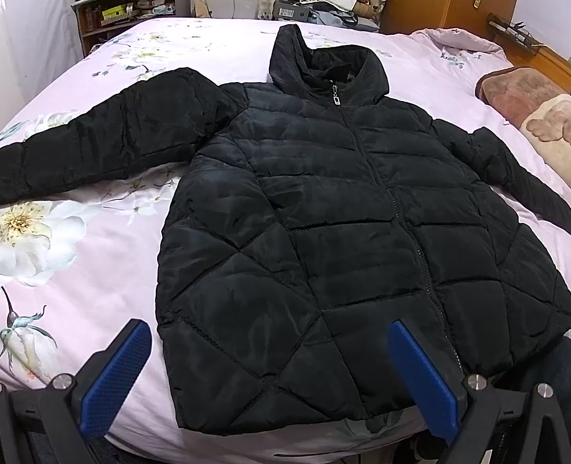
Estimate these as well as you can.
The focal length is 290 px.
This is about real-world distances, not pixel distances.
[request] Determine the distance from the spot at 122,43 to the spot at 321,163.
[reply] 81.1 centimetres
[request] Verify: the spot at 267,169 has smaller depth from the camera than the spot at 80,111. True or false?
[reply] true
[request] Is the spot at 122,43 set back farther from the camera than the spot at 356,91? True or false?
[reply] true
